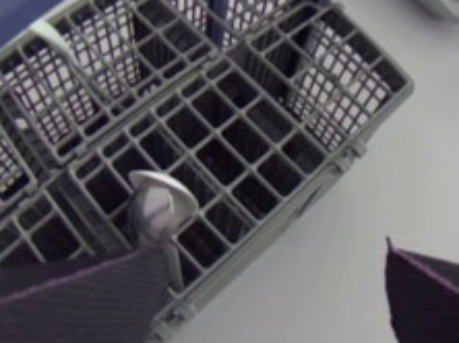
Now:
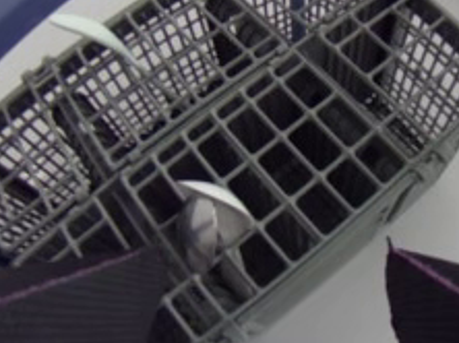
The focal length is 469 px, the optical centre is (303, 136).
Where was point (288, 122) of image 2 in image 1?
[220, 121]
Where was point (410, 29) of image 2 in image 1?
[322, 40]
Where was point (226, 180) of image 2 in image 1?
[168, 172]
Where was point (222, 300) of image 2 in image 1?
[169, 282]
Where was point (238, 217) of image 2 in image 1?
[185, 205]
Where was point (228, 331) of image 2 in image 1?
[179, 310]
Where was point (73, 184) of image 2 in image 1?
[13, 179]
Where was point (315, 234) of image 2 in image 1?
[249, 220]
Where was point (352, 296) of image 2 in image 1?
[267, 285]
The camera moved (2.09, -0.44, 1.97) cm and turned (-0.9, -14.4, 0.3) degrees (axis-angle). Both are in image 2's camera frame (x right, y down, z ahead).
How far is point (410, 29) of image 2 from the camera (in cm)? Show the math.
Same point in image 1: (322, 40)
Lens distortion: small
Without the rotation = (322, 40) rotated by (0.9, 14.4, -0.3) degrees = (444, 28)
Disparity in x = 444 − 410 = 34 px
Pixels from centre = 444 − 303 = 141 px
Depth = (focal length × move right − pixels from centre × move ahead) ÷ disparity = (469 × 2.09 − 141 × 1.97) ÷ 34 = (980.21 − 277.77) ÷ 34 = 702.44 ÷ 34 = 20.7 cm
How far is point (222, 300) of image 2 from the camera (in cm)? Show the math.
Same point in image 1: (169, 282)
Lens distortion: too large to triangulate
Estimated depth ≈ 15.4 cm
